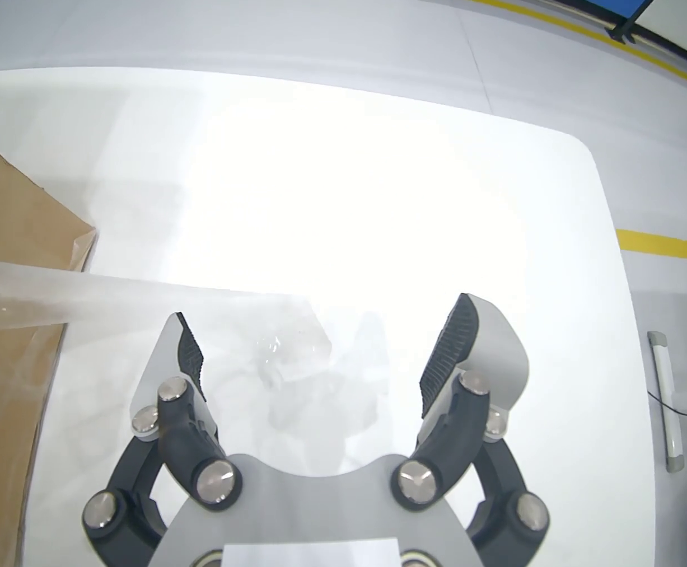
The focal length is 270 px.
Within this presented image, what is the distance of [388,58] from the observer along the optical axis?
1225 mm

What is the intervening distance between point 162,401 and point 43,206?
16.4cm

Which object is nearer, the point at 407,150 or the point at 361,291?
the point at 361,291

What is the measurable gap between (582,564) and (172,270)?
36.2cm

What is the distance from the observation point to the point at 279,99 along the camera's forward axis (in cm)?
24.8

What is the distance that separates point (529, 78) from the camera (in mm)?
1351

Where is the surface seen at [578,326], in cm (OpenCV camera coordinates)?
(19.6, 3.7, 22.7)

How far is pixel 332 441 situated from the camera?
175mm

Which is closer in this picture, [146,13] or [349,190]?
[349,190]

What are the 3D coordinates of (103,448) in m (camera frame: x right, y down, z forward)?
(-0.150, 0.103, 0.154)

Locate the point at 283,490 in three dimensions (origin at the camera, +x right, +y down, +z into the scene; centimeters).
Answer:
(-1.3, 4.3, 5.5)

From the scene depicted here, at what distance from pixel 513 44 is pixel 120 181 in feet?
6.73

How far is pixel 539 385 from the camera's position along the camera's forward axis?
8.14 inches

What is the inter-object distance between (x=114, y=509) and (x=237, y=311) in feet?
0.45

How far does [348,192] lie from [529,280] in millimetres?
170

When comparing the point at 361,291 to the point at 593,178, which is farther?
the point at 593,178

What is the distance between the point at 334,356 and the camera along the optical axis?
19.0cm

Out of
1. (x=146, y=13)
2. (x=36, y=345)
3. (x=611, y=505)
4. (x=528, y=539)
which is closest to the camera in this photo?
(x=528, y=539)

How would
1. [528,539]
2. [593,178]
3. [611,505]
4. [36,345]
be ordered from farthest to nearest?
[593,178] > [611,505] > [36,345] > [528,539]

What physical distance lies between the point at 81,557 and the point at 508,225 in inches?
15.27

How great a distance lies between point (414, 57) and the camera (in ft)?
4.11

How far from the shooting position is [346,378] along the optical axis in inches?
7.38

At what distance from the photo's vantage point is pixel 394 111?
0.26m
